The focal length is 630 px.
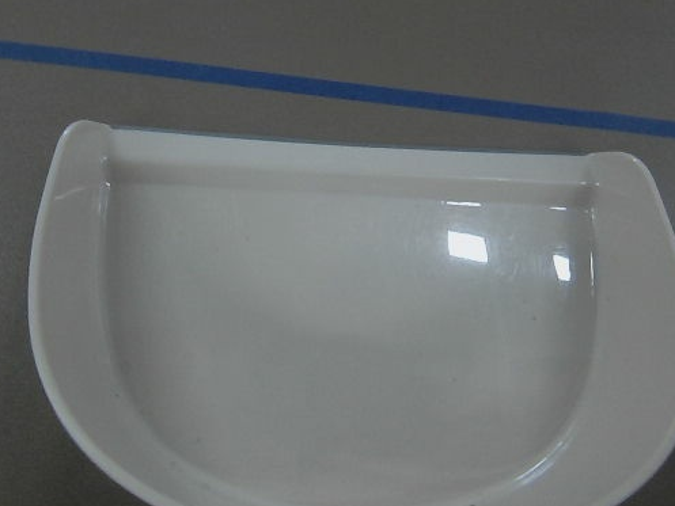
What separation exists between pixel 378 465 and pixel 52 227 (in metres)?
0.15

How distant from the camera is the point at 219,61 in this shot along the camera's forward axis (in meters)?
0.30

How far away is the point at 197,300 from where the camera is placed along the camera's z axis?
0.25 meters

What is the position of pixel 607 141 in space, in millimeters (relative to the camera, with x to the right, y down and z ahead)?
(129, -53, 300)

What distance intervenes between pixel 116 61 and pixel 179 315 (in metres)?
0.13

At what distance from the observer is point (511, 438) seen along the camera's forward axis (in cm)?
23.7

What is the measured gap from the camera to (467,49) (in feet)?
1.03

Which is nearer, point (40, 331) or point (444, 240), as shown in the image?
point (40, 331)

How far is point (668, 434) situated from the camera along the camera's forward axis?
237 millimetres

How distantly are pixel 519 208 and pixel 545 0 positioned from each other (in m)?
0.13

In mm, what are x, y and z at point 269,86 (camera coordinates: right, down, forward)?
(-32, -78, 293)

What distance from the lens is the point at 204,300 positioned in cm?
24.7

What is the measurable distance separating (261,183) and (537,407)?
143mm

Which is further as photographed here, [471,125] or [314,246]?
[471,125]

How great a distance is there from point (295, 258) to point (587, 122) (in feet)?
0.52

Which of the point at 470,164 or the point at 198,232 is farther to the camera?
the point at 470,164

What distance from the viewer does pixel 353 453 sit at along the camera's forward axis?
0.23 m

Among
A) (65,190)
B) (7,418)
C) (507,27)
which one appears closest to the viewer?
(7,418)

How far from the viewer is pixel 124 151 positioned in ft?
0.88

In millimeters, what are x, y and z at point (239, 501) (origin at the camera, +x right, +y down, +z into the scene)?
(-33, 85, 218)

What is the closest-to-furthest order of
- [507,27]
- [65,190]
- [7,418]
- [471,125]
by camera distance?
1. [7,418]
2. [65,190]
3. [471,125]
4. [507,27]

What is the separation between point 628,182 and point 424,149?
0.09 metres

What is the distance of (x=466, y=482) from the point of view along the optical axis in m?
0.23
